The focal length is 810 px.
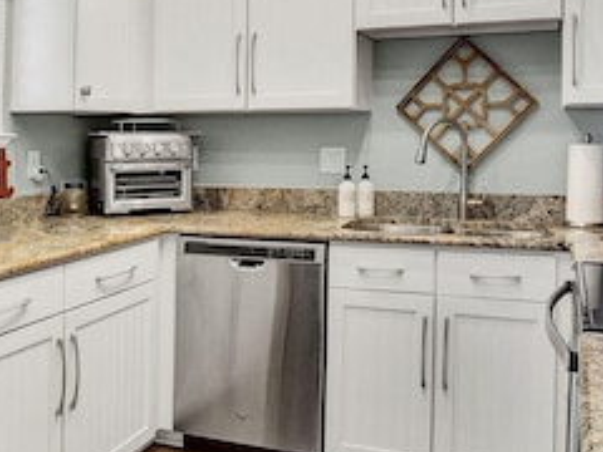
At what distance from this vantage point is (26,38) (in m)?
3.01

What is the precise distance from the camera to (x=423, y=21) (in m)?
3.05

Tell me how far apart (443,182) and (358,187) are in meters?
0.34

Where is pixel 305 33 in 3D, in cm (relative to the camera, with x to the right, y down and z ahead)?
(1, -77, 319)

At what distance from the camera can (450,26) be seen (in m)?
3.07

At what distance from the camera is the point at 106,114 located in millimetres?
3450

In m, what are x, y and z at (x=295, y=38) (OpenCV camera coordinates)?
(-0.03, -0.75, 3.21)

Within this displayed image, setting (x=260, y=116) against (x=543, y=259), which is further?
(x=260, y=116)

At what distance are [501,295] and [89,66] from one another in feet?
5.59

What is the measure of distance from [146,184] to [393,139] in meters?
1.04

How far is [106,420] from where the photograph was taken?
276cm

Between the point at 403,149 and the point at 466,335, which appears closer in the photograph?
the point at 466,335

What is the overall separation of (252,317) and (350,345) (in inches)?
14.4

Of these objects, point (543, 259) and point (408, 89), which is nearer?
point (543, 259)

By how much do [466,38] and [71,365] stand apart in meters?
1.97

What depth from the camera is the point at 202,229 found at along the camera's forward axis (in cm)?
303

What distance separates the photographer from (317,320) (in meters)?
2.96

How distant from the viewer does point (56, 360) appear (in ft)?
7.96

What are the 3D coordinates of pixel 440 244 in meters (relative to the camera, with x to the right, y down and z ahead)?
(0.46, 0.05, 2.80)

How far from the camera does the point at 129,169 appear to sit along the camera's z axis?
324cm

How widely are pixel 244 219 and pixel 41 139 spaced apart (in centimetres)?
89
